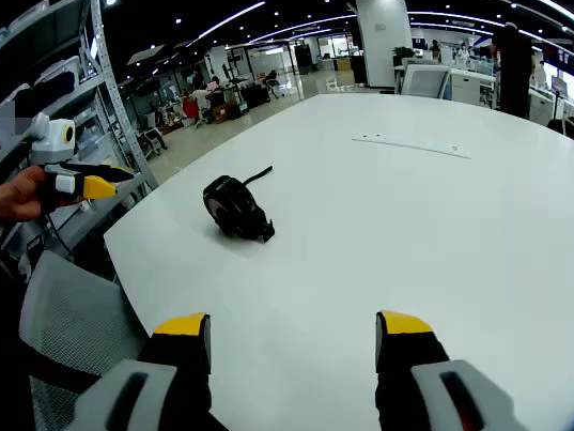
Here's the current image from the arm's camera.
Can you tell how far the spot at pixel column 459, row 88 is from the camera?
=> Estimated at 189 cm.
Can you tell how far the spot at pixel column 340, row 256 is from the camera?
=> Estimated at 27 cm.
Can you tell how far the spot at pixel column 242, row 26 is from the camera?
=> Estimated at 445 cm.
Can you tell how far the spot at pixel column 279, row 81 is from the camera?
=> Estimated at 503 cm.
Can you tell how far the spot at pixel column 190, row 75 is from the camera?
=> Estimated at 485 cm.
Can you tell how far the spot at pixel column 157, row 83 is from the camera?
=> Estimated at 469 cm.
